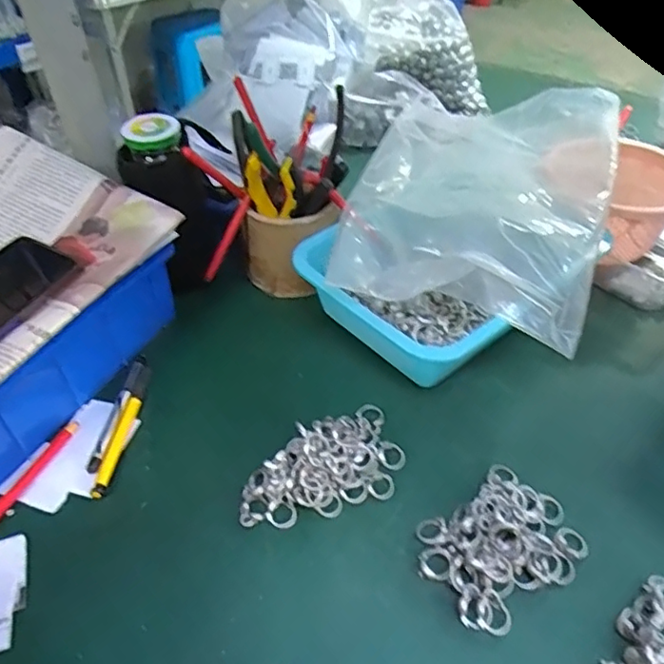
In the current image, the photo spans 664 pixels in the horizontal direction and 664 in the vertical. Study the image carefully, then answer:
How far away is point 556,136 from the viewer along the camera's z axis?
0.579 meters

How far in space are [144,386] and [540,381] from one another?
34.8 cm

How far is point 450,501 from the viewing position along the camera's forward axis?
0.423 meters

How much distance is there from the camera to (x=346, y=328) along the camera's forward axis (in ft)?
1.772

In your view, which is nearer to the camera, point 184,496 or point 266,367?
point 184,496

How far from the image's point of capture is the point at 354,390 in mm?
507

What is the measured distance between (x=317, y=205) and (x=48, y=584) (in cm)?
36.2

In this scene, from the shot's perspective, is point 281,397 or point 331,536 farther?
point 281,397

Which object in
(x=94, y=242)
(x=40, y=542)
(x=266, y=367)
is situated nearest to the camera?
(x=40, y=542)

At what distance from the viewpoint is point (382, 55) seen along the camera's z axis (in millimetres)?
832

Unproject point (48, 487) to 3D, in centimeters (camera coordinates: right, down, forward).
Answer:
(-21.3, 11.7, 43.2)

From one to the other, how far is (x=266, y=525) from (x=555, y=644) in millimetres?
199

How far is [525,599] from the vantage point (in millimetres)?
368

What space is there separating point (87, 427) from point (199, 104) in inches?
13.94

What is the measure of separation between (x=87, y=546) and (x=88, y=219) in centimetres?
25.8

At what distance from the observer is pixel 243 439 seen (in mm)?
469

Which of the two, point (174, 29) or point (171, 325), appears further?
point (174, 29)

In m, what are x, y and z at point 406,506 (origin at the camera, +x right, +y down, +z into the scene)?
(0.055, 0.127, 0.418)

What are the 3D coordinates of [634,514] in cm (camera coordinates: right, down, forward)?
(21.9, 13.2, 41.6)

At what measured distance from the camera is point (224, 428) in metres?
0.474

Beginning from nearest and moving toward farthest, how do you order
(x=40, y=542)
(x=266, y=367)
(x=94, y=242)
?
(x=40, y=542) → (x=94, y=242) → (x=266, y=367)

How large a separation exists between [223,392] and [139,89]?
2246 millimetres

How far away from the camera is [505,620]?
359mm
